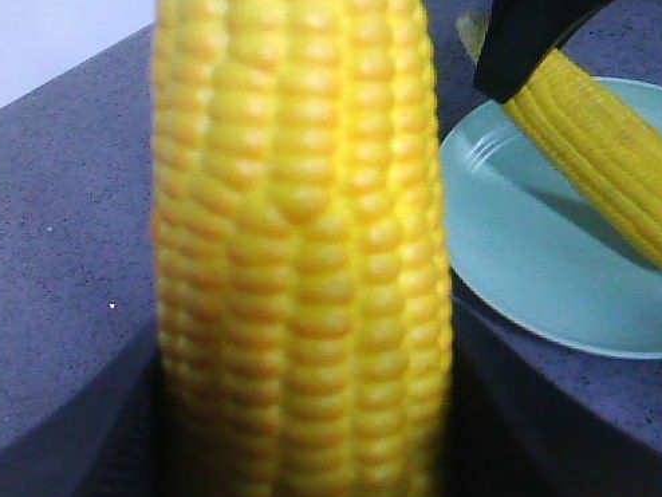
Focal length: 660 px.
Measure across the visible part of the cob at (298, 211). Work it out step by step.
True span ≈ 4.3 cm
Edge pixels: (153, 216), (439, 208)
Span in pixels = √((439 - 153)² + (216 - 208)²) = 286 px
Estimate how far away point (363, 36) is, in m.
0.087
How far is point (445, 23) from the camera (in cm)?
54.0
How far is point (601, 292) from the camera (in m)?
0.362
